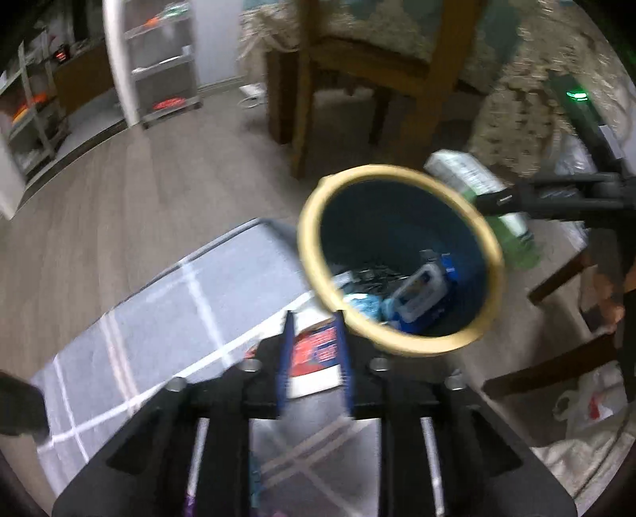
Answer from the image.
Which one's nearer, the blue-white packet at (419,290) or the small red-and-white carton at (318,358)? Format: JSON -> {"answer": "small red-and-white carton"}
At what distance from the camera does the spot at (170,258) appear? I need it in inches. Format: JSON -> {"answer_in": 20.5}
Report the depth value at the wooden chair at (371,68). I need it in inches. Format: JSON -> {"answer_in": 12.5}
Please give distance of the small red-and-white carton at (318,358) from the grey checked cloth at (167,302). I need it in inches. Format: JSON -> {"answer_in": 6.7}
camera to the grey checked cloth at (167,302) distance pls
I need it in inches. Format: JSON -> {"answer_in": 9.0}
what depth is the spot at (313,208) at
I need it in inches. Format: JSON -> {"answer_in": 10.6}
What is the direct line distance between the wooden chair at (371,68) and the spot at (213,230)? I need it in inches. Format: JSON -> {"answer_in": 19.9}
